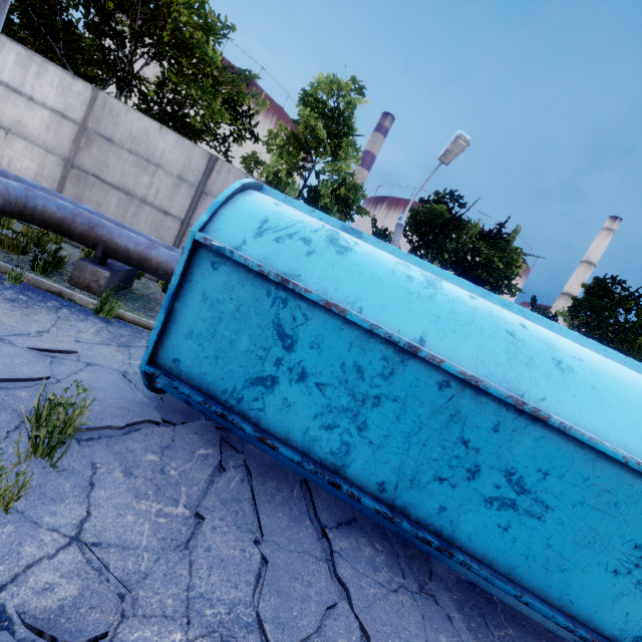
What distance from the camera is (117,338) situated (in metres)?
4.75

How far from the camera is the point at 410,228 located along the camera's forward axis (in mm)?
14148

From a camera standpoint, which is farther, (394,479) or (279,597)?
(394,479)

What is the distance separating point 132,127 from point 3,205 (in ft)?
13.7

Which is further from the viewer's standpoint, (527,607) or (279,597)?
(527,607)

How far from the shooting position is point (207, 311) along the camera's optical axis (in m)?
2.90

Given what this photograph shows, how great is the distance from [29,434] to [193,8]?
12851 millimetres

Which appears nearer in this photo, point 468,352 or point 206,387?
point 468,352

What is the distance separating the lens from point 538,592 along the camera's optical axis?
2514mm

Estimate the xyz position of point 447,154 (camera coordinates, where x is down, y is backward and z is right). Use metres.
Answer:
(-4.71, -9.11, 3.60)

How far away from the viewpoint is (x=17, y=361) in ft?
10.6

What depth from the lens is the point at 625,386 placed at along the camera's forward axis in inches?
102

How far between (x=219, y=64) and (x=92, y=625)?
1170 cm

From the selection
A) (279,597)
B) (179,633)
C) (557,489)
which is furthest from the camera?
(557,489)

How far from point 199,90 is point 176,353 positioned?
10614 millimetres

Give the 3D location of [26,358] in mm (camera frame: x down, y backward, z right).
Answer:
(395, -3367, -3088)

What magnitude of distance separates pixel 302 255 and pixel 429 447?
191 centimetres

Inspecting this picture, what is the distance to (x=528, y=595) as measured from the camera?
2492mm

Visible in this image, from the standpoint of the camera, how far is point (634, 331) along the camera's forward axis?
15945 millimetres

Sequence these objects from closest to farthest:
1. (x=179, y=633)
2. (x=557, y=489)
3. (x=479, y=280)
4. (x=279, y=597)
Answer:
(x=179, y=633), (x=279, y=597), (x=557, y=489), (x=479, y=280)

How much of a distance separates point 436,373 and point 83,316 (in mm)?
5132

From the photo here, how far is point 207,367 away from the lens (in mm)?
2961

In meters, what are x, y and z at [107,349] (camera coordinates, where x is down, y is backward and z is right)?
(0.38, -4.32, -2.87)
